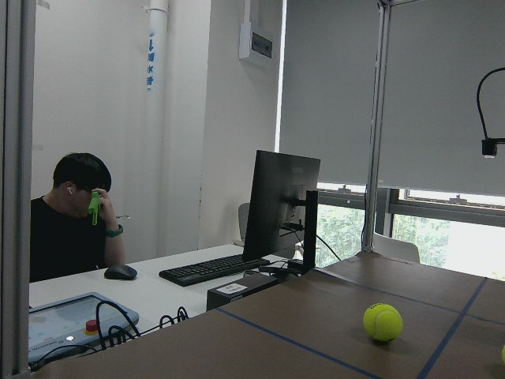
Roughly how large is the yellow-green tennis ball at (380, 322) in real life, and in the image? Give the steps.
Physical span ≈ 7.2 cm
Endpoints: (363, 322), (402, 322)
Span in pixels = 402 − 363 = 39 px
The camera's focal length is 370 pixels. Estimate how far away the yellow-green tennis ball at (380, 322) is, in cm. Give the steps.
Distance from the camera = focal length × physical span ÷ span in pixels = 370 × 7.2 ÷ 39 = 68.3 cm
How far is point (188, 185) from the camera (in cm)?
239.9
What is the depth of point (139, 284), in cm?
122.9
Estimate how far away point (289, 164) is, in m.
1.188
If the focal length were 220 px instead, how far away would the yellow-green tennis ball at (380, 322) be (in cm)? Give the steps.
Distance from the camera = focal length × physical span ÷ span in pixels = 220 × 7.2 ÷ 39 = 40.6 cm
